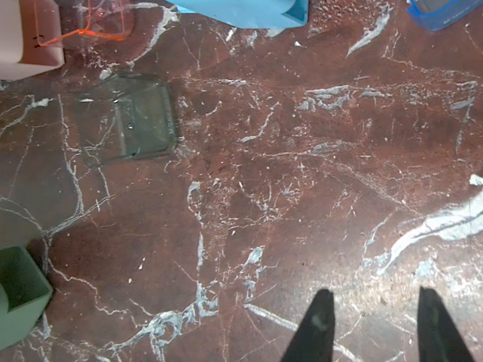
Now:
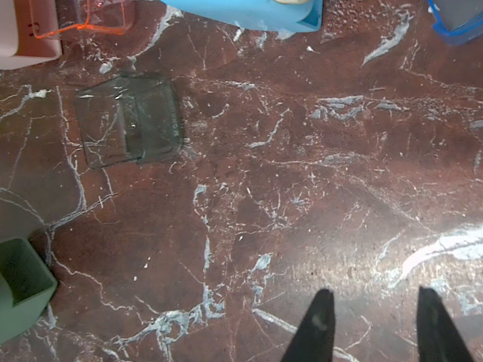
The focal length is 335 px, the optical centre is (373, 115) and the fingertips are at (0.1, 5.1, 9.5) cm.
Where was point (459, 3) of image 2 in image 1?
out of view
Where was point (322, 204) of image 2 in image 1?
[312, 193]
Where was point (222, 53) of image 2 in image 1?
[216, 53]
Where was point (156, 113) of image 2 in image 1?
[152, 113]
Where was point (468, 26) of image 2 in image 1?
[444, 11]
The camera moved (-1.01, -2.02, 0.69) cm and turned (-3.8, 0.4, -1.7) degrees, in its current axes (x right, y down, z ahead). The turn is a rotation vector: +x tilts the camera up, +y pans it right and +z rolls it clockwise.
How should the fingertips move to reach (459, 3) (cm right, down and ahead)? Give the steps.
Same point in image 1: out of view, so can't triangulate
Depth ≈ 17.6 cm
Right of the camera ≈ 4.5 cm
Down from the camera ≈ -5.5 cm
Offset = (right, down, depth) - fingertips = (4.5, -5.5, 17.6) - (0.1, 5.1, 9.5) = (4.4, -10.6, 8.1) cm
Would the fingertips close on that exact spot? no
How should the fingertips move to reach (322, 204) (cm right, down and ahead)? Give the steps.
Same point in image 1: (312, 193)
Lens distortion: small
With the camera's turn undone = (312, 193) rotated by (3.8, -0.4, 1.7) degrees = (308, 168)
Parallax in y = 168 - 204 = -36 px
Pixels from centre = 168 - 115 = 53 px
Depth = (focal length * move down - pixels from centre * move ahead) / parallax = (335 * (-2.02) - 53 * 0.69) / (-36) = (-676.7 - 36.57) / (-36) = -713.27 / (-36) = 19.8 cm
Right of the camera ≈ -3.0 cm
Down from the camera ≈ 4.9 cm
Offset = (right, down, depth) - fingertips = (-3.0, 4.9, 19.8) - (0.1, 5.1, 9.5) = (-3.1, -0.2, 10.3) cm
Would the fingertips close on that exact spot? no
